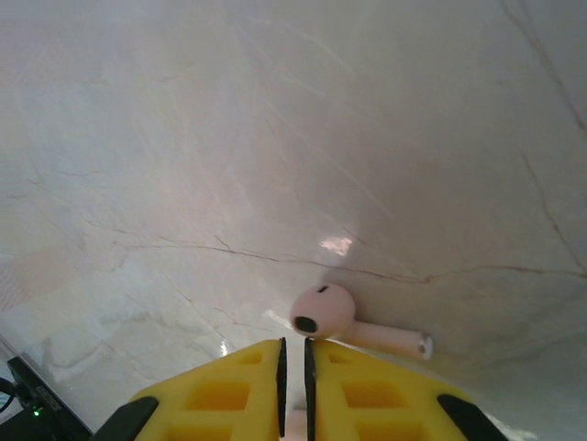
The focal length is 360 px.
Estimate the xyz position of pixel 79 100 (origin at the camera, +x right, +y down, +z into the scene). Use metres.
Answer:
(-0.080, -0.046, 0.136)

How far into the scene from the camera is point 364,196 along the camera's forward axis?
0.260 ft

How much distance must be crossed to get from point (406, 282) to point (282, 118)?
47 mm

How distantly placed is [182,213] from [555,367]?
0.106 meters

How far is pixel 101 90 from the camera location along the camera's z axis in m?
0.124

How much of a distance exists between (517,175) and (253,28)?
62 mm

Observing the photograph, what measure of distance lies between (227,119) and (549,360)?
0.089 m

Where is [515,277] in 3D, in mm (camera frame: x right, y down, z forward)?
(42, 10, 67)

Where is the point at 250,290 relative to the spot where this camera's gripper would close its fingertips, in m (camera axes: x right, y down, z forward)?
(-0.014, -0.013, 0.022)

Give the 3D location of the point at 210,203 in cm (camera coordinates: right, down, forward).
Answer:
(-2.4, -0.6, 11.1)

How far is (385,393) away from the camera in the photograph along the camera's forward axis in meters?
0.069

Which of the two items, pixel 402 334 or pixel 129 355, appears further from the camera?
pixel 129 355

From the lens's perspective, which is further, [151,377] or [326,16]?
[151,377]

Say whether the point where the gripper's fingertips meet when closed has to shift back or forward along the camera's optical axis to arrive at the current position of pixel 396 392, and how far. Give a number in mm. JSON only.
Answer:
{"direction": "back", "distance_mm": 25}

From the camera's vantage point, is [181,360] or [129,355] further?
[129,355]

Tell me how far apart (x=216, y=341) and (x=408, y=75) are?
11.5 centimetres

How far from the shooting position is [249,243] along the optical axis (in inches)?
4.23

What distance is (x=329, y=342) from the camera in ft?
0.279

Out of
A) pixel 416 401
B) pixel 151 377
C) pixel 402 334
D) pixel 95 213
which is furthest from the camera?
pixel 151 377

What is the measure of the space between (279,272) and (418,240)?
43 mm

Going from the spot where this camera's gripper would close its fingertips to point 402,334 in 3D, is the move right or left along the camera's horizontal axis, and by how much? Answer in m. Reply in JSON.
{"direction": "right", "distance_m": 0.025}

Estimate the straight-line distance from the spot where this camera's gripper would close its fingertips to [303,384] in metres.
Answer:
0.029

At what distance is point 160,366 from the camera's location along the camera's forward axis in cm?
18.1

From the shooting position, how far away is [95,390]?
0.269m

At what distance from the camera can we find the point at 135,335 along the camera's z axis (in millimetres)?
185

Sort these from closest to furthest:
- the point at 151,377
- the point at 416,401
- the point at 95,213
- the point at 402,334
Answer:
the point at 416,401
the point at 402,334
the point at 95,213
the point at 151,377

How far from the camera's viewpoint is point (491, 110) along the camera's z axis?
60mm
